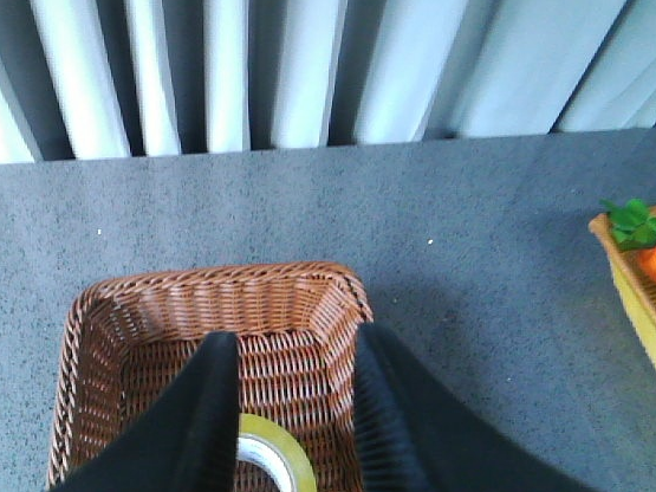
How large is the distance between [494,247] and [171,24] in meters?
0.403

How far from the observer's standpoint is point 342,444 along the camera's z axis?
47.3 centimetres

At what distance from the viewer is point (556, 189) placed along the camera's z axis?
0.694 m

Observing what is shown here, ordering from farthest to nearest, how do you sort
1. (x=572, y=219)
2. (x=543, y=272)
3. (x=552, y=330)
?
(x=572, y=219) > (x=543, y=272) > (x=552, y=330)

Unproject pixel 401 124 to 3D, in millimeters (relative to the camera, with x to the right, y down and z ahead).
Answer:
(88, -145, 690)

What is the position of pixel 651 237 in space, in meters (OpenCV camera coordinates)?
(0.304, -0.009, 0.559)

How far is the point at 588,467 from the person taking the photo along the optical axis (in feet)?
1.636

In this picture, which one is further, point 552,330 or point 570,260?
point 570,260

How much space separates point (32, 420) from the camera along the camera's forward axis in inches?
18.30

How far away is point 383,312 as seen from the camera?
1.866 feet

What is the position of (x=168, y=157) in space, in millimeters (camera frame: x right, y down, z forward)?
(-182, -101, 654)

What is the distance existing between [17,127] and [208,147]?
0.199 meters

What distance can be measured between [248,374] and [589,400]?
0.302 metres

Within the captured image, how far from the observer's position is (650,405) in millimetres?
537

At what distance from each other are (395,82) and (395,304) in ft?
0.800

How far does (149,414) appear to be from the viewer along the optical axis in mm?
81

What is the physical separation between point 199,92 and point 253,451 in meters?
0.387

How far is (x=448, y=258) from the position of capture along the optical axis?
2.028 feet

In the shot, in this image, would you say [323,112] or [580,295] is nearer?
[580,295]

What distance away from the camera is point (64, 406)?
16.10 inches

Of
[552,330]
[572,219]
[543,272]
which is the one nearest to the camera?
[552,330]

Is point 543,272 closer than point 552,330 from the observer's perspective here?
No

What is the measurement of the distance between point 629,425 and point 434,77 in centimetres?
38.3
